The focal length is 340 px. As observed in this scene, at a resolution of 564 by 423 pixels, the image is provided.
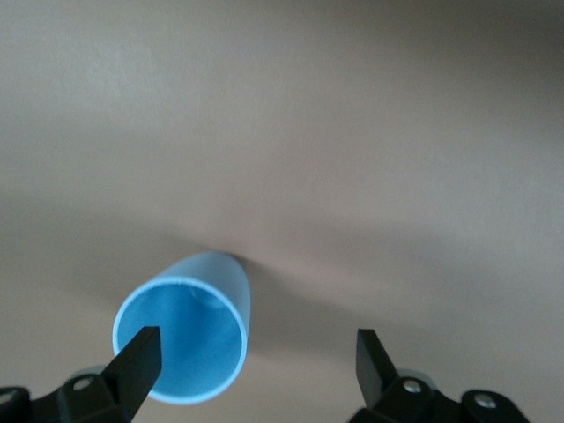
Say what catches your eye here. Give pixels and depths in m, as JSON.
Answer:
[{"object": "cup", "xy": [183, 329], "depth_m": 0.266}]

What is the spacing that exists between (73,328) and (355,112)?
311 mm

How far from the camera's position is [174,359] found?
0.780 feet

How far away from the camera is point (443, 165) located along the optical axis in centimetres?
28.2

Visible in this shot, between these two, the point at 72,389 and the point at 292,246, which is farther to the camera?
the point at 292,246

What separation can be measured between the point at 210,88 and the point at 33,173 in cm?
16.6

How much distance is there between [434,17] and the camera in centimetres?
26.4

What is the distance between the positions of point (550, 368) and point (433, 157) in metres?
0.23

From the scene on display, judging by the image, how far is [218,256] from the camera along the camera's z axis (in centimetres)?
28.0

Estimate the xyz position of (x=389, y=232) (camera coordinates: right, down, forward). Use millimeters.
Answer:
(90, 16, 291)

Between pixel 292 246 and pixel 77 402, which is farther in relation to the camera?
pixel 292 246

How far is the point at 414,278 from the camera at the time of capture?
29.7 cm

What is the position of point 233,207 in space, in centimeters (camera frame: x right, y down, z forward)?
(-4.2, -0.5, 28.8)

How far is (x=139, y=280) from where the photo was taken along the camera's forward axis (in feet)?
0.98

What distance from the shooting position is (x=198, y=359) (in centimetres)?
24.3

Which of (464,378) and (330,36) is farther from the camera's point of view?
(464,378)

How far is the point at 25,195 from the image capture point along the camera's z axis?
28.7cm

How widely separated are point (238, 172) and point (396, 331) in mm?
198
